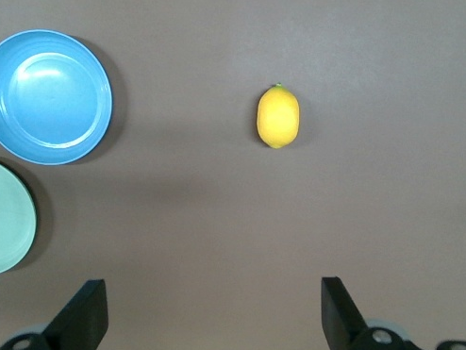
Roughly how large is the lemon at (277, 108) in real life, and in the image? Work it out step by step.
Real size: about 9.1 cm
Opposite edges: (277, 84), (277, 148)
Size in the image = 148 - 84 = 64 px
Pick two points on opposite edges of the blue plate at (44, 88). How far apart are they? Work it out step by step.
Real size: about 19.6 cm
Opposite edges: (0, 142), (90, 52)
Size in the image = sqrt((90 - 0)^2 + (142 - 52)^2) = 127 px
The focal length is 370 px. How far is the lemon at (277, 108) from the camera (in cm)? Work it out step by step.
Depth = focal length * real size / size in the image = 370 * 9.1 / 64 = 52.6 cm
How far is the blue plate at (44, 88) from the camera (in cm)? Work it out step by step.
Depth = focal length * real size / size in the image = 370 * 19.6 / 127 = 57.1 cm
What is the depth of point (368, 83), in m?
0.55
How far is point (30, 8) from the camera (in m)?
0.54
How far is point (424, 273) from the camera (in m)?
0.60
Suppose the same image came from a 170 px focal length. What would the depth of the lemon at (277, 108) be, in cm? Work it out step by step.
Depth = focal length * real size / size in the image = 170 * 9.1 / 64 = 24.2 cm
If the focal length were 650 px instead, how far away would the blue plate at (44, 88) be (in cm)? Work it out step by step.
Depth = focal length * real size / size in the image = 650 * 19.6 / 127 = 100.3 cm
